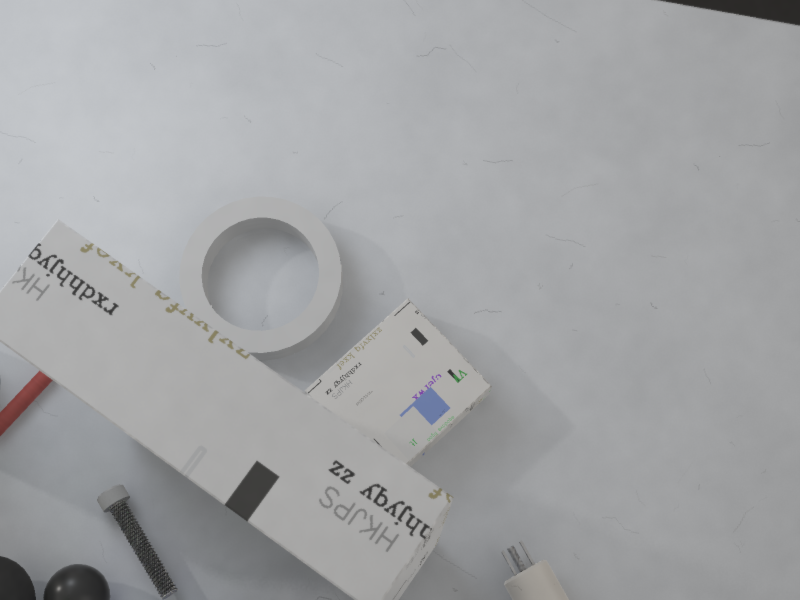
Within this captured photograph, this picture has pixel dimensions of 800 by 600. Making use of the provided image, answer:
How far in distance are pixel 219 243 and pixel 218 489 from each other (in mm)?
353

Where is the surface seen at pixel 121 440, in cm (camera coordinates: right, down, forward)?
(-18.0, 9.1, 82.7)

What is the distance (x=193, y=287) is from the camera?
2.712 ft

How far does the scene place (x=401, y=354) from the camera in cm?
80.8

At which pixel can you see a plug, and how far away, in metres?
[532, 579], 0.772 metres

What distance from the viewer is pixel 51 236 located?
54.3cm

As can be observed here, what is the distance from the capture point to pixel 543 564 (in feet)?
2.550

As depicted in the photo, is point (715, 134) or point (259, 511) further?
point (715, 134)

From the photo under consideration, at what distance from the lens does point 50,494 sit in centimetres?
81.9

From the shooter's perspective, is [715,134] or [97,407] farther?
[715,134]

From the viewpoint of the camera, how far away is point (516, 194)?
0.866m

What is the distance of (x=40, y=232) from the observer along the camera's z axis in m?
0.862

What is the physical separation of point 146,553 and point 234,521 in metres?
0.058

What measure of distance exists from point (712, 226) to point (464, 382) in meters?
0.205

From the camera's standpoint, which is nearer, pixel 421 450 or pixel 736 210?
pixel 421 450

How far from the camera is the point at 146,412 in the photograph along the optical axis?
1.722 ft

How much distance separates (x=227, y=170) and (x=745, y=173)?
1.152ft

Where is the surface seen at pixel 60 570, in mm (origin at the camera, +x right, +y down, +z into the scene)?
(-206, 164, 779)
